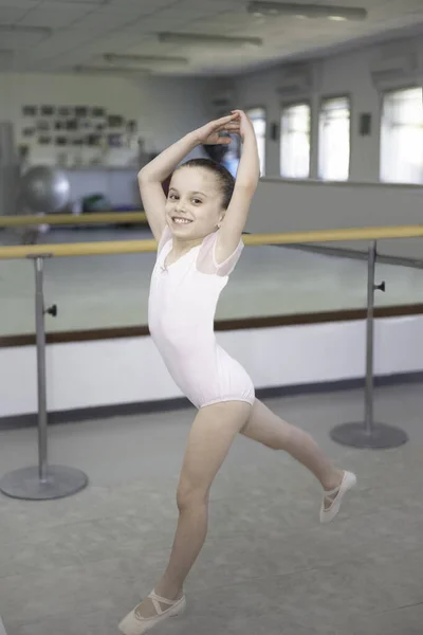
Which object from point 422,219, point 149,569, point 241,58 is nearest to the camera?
point 149,569

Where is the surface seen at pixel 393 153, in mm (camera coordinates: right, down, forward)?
(2409, -2158, 11359)

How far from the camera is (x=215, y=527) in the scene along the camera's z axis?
93.0 inches

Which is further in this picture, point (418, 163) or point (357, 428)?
point (418, 163)

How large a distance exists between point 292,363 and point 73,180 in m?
10.9

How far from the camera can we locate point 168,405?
3.51 meters

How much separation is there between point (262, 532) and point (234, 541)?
10 centimetres

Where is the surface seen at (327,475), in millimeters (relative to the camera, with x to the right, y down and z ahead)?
(279, 381, 2074)

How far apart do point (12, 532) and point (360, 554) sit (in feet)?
3.04

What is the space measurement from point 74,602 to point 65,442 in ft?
4.01

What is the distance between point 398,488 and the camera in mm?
2654

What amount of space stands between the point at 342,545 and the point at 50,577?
747 millimetres

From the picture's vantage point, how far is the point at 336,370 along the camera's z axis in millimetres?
3787

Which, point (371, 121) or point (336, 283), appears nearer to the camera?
point (336, 283)

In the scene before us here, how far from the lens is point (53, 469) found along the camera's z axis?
112 inches

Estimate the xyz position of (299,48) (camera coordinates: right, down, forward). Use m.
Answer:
(1.28, -3.89, 12.43)

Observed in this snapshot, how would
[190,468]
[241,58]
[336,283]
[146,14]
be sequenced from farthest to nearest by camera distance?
[241,58] > [146,14] > [336,283] > [190,468]

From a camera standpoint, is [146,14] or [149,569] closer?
[149,569]

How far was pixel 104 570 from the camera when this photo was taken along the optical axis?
2098mm

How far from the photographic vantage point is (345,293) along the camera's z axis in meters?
4.20

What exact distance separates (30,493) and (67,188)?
8.99 metres

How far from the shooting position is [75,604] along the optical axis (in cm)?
193

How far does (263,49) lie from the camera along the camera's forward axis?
1290 centimetres
